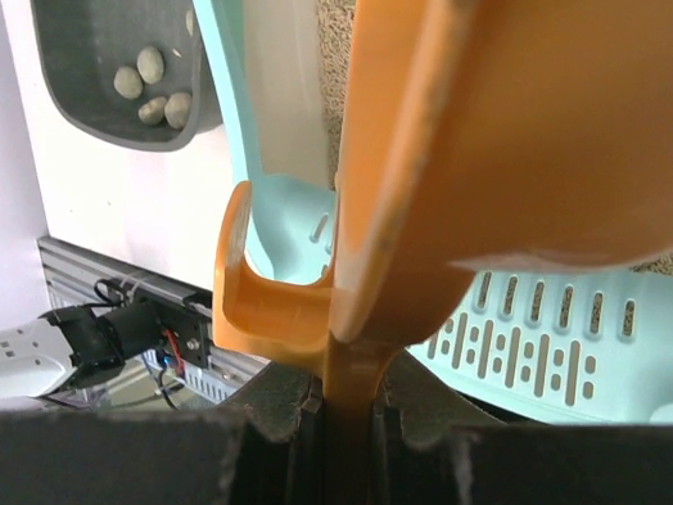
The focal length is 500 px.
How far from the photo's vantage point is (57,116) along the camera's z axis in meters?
0.665

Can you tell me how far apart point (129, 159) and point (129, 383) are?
1.095 ft

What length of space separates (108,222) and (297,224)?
44.4cm

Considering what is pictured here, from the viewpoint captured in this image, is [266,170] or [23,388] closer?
[266,170]

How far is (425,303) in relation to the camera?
0.075 m

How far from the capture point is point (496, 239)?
6.5 centimetres

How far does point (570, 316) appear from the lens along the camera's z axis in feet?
0.742

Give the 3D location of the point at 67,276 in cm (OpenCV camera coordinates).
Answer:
(-41.3, 3.8, 77.9)

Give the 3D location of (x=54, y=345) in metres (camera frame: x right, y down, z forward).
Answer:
(-0.278, 0.091, 0.501)

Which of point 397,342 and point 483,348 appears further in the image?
point 483,348

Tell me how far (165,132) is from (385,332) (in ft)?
1.480

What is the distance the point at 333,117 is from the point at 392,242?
1.062 feet

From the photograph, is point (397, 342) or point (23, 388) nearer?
point (397, 342)

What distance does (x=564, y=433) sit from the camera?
0.035 m

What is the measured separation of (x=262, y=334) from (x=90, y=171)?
2.061 feet

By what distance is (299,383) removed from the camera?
0.093 m

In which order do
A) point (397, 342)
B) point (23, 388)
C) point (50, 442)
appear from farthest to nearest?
1. point (23, 388)
2. point (397, 342)
3. point (50, 442)

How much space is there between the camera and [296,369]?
0.327 feet

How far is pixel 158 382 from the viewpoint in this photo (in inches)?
27.02

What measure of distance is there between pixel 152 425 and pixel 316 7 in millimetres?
362

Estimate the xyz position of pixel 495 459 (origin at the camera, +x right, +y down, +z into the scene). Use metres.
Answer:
(0.011, 0.014, 0.034)

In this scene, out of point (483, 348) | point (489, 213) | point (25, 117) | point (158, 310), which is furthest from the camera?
point (25, 117)

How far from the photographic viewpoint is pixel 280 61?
0.327 metres
